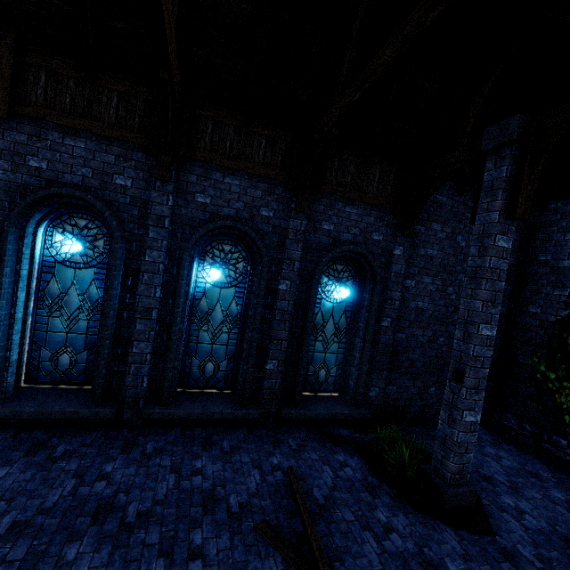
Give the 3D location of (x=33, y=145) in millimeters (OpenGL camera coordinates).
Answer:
(-4652, 2577, -5270)

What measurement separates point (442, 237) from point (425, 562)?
278 inches

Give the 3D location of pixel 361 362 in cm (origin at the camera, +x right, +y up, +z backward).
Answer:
(200, -205, -748)

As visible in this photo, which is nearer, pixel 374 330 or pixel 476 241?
pixel 476 241

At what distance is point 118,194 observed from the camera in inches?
225

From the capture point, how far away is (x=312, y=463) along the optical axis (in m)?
5.92

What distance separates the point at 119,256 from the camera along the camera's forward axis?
561 cm

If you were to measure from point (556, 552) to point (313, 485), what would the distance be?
3993 millimetres

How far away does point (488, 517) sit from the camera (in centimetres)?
520

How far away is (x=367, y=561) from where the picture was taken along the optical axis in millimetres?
4000

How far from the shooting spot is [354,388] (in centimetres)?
758

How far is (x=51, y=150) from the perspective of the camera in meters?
5.35

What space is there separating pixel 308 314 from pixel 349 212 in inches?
109

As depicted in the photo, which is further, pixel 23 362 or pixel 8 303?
pixel 23 362

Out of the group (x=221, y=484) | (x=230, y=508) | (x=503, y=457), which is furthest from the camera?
(x=503, y=457)

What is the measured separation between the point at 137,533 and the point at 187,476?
1.17 meters

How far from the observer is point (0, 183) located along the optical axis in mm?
5184

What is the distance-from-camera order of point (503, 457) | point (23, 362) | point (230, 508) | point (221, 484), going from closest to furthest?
point (230, 508), point (221, 484), point (23, 362), point (503, 457)

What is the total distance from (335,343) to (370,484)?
324cm

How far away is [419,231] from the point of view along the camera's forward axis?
25.7 feet

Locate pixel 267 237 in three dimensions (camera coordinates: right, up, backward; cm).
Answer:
(-41, 111, -665)

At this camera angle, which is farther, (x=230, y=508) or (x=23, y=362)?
(x=23, y=362)

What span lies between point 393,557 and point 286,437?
119 inches
